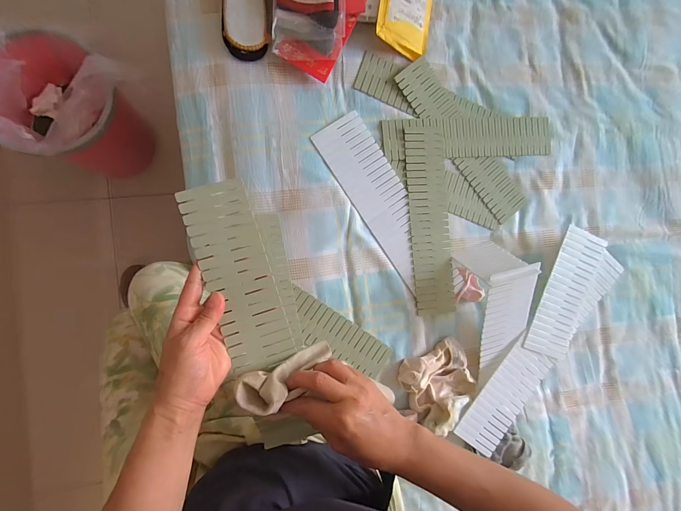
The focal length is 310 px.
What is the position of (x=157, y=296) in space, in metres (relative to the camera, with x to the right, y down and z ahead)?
(-0.251, 0.056, 0.421)

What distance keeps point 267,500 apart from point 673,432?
788mm

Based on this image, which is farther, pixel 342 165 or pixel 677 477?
pixel 677 477

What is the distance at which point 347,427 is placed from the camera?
11.51 inches

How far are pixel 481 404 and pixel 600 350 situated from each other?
283mm

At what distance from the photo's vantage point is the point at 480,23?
0.551 meters

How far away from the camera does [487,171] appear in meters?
0.545

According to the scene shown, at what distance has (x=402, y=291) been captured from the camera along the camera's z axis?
518 millimetres

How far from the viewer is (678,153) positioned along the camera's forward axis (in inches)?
23.49

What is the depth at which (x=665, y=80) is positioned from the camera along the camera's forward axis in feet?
1.913

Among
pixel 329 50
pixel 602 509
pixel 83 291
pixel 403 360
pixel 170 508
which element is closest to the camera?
pixel 170 508

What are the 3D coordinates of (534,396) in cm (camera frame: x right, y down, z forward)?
(35.8, 26.0, 56.6)

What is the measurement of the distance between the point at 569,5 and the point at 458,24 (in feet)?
0.738

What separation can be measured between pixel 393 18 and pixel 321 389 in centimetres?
55.1

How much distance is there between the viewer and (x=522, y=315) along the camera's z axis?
513 millimetres

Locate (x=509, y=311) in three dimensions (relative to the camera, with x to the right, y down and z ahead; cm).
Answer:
(27.7, 9.1, 50.1)

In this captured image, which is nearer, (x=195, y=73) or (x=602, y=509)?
(x=195, y=73)

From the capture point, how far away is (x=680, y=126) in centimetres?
59.7

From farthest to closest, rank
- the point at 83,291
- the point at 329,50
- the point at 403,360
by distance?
1. the point at 83,291
2. the point at 403,360
3. the point at 329,50

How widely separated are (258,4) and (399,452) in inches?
24.44

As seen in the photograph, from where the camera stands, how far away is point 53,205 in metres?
1.000

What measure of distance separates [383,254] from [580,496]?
0.589 m

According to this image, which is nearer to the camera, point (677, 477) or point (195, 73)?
point (195, 73)
